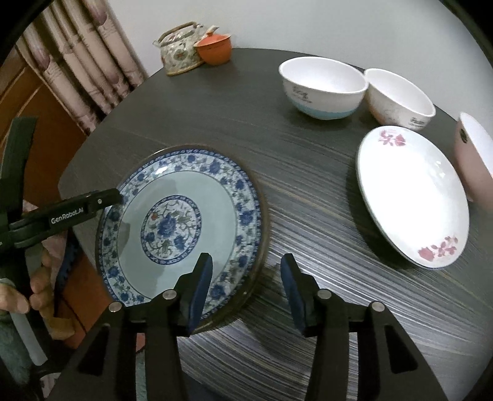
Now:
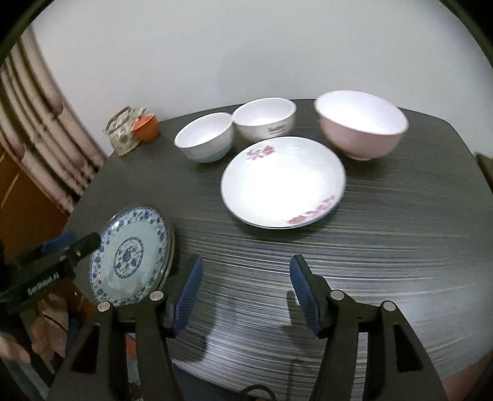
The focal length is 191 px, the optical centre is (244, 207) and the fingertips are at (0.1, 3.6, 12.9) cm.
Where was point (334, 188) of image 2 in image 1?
[458, 229]
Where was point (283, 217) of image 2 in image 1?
[413, 243]
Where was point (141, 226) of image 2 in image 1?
[201, 182]
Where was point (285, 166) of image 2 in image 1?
[415, 171]
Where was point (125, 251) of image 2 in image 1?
[164, 217]
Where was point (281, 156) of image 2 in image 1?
[411, 155]
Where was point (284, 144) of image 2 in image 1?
[416, 142]
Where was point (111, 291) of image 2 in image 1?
[132, 277]
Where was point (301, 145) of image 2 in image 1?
[431, 153]
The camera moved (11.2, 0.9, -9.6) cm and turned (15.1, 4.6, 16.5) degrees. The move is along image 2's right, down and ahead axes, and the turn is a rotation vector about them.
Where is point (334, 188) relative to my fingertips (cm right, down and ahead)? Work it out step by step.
In image 1: (458, 229)
Lens distortion: too large to triangulate
Depth ≈ 21.7 cm
Right of the camera ≈ 11.1 cm
Down from the camera ≈ -2.4 cm
From the fingertips = (right, down, depth) - fingertips = (11.1, -2.4, 21.7) - (0.1, 3.6, 12.9) = (11.0, -6.0, 8.8) cm
Between the fingers? no
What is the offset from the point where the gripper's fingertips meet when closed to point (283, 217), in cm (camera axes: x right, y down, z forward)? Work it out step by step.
In image 1: (413, 243)
Lens distortion: too large to triangulate
Depth ≈ 22.7 cm
Right of the camera = (x - centre x) · depth / focal length = (283 - 244) · 22.7 / 191 = 4.6 cm
Down from the camera = (y - centre y) · depth / focal length = (217 - 207) · 22.7 / 191 = 1.2 cm
From the fingertips = (right, down, depth) - fingertips = (4.6, 1.2, 22.7) - (0.1, 3.6, 12.9) = (4.5, -2.4, 9.8) cm
Between the fingers? no
